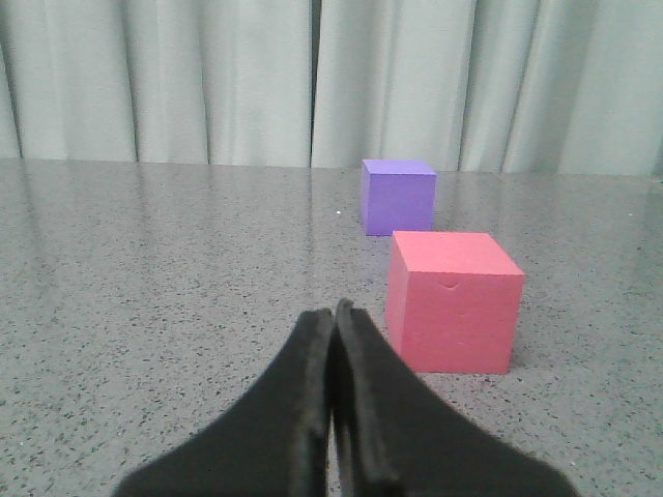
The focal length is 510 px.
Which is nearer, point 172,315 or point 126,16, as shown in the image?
point 172,315

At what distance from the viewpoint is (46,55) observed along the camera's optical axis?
0.659m

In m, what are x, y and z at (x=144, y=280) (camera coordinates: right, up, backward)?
(-0.135, -0.039, -0.368)

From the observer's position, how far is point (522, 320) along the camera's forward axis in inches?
13.08

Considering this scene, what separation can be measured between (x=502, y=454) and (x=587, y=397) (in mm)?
233

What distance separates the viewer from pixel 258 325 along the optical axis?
1.029ft

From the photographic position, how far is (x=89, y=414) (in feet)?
0.776

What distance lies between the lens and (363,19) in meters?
0.665

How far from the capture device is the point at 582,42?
68.9cm

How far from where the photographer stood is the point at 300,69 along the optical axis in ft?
2.221

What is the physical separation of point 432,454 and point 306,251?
36.9cm

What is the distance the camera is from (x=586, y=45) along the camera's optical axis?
2.266 feet

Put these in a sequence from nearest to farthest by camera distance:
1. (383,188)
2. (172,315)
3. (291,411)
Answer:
(291,411) < (172,315) < (383,188)

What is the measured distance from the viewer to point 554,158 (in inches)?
29.42

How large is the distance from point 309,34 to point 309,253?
1.183 ft

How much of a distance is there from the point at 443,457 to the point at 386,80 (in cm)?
67.4

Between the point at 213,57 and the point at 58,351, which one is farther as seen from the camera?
the point at 213,57

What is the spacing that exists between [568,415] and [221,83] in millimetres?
584

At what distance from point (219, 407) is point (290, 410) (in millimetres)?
186

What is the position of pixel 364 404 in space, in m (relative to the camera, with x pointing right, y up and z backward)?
(0.005, -0.027, -0.077)

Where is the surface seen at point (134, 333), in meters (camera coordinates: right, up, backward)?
(-0.117, -0.064, -0.302)

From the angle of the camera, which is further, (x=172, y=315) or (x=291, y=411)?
(x=172, y=315)

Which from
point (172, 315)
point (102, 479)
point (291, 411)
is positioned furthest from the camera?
point (172, 315)
